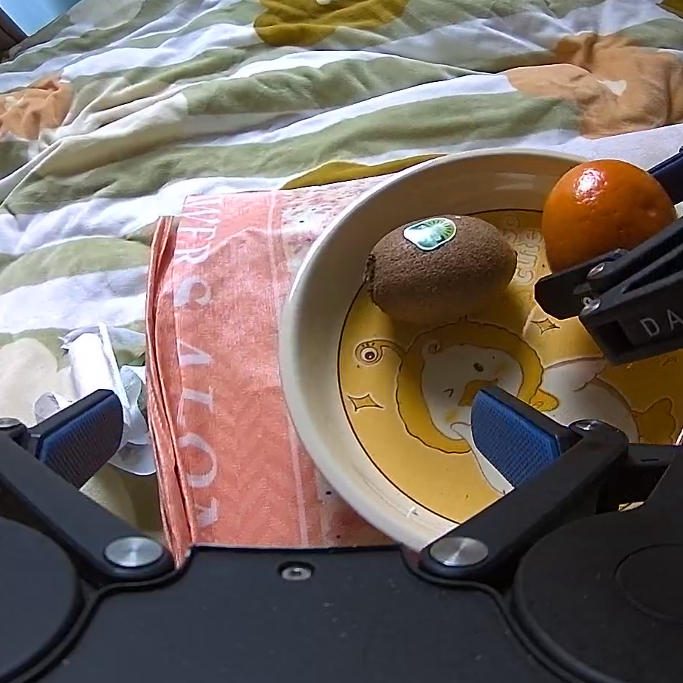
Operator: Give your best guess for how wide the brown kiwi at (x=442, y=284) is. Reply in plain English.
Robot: Somewhere near 4.2 cm.
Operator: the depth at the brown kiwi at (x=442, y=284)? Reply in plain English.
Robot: The camera is 21.1 cm from the brown kiwi at (x=442, y=284).
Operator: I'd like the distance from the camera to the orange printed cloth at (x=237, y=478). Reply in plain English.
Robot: I'd estimate 21.6 cm.
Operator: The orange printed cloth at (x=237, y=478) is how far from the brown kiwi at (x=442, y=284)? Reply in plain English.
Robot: Just about 11.5 cm.
